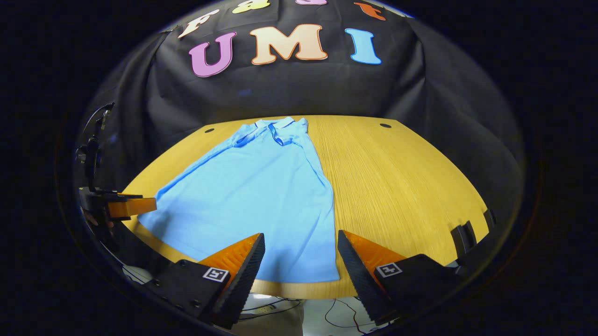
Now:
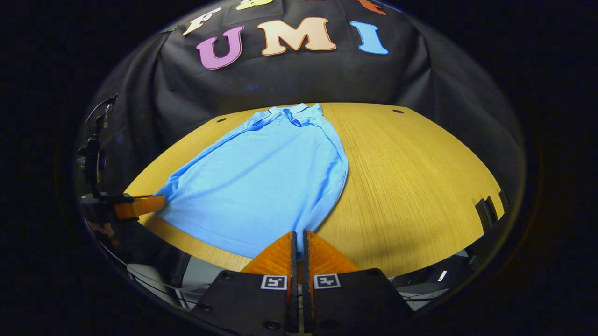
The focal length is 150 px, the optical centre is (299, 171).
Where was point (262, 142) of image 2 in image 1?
[244, 162]
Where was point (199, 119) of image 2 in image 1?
[189, 127]
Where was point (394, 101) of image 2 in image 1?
[383, 113]
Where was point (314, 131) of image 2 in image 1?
[295, 151]
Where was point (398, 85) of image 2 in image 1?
[388, 96]
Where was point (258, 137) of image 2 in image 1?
[241, 156]
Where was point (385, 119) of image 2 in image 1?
[370, 135]
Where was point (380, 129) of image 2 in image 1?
[363, 149]
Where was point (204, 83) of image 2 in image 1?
[194, 91]
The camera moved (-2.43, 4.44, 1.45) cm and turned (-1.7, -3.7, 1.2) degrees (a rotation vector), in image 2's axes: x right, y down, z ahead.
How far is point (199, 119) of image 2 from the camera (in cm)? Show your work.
Match in image 1: (189, 127)
Lens distortion: too large to triangulate
Depth by eye ≈ 69.7 cm
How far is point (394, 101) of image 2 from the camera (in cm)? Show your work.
Match in image 1: (383, 113)
Lens distortion: too large to triangulate
Depth by eye ≈ 60.2 cm
